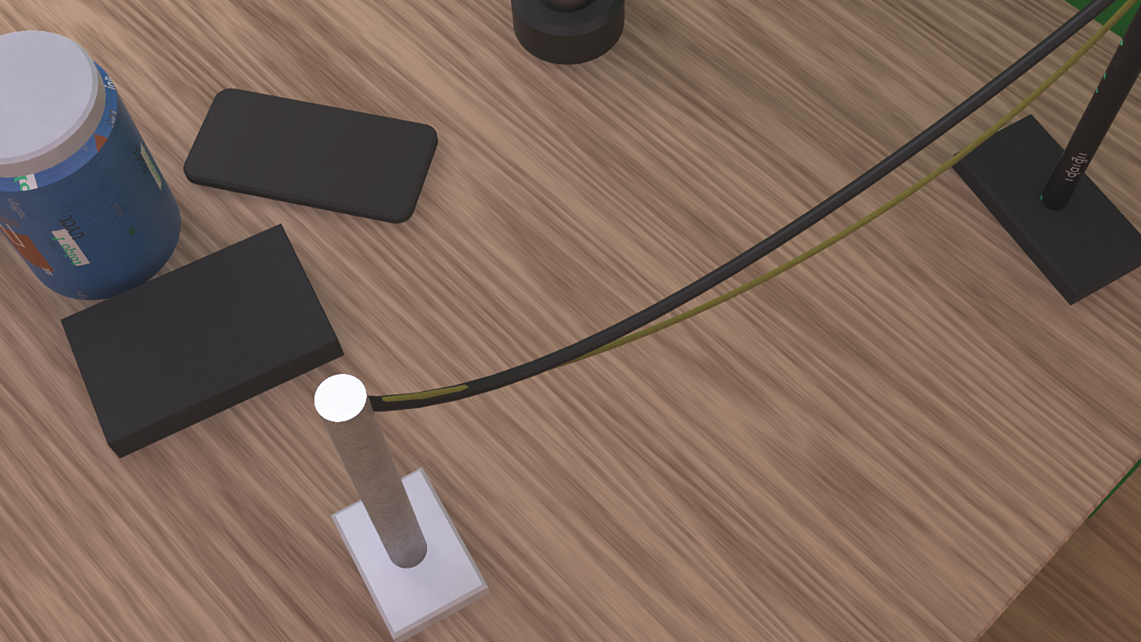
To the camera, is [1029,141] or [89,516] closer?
[89,516]

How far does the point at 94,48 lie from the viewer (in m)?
0.838

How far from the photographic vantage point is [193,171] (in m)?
0.782

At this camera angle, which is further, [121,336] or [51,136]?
[121,336]

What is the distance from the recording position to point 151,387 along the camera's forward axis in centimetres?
70.4

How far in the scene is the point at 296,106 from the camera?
802mm

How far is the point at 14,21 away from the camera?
85.1cm

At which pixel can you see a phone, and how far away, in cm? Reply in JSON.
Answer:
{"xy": [312, 155], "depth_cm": 78.5}

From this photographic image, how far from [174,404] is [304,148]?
0.178m

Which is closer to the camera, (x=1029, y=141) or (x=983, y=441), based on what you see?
(x=983, y=441)

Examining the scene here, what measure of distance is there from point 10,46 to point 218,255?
0.152m

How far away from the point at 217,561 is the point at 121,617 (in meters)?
0.053

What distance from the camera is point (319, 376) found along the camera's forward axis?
726 millimetres

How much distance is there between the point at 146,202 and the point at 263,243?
67mm

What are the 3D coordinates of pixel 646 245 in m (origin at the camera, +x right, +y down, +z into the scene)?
(0.044, -0.043, 0.759)

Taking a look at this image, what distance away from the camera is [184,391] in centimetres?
70.2

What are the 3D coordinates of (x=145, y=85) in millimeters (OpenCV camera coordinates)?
(-264, -146, 823)

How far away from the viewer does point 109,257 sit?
71.6cm
